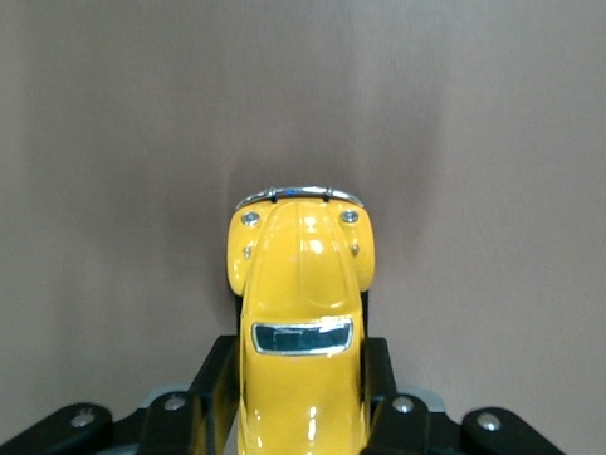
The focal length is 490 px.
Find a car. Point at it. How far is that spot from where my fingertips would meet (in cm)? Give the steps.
Where the fingertips would meet: pixel (304, 365), depth ~ 16.4 cm
Car: pixel (298, 351), depth ~ 13.6 cm
Ahead = object depth - fingertip depth = 13.6 - 16.4 = -2.8 cm
Right of the fingertips ~ 0.0 cm
Down from the fingertips ~ -1.4 cm
Total distance = sqrt(ahead**2 + right**2 + down**2) = sqrt((-2.8)**2 + 0.0**2 + (-1.4)**2) = 3.1 cm
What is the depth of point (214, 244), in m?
0.169
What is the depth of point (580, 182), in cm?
17.2
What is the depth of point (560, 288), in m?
0.177
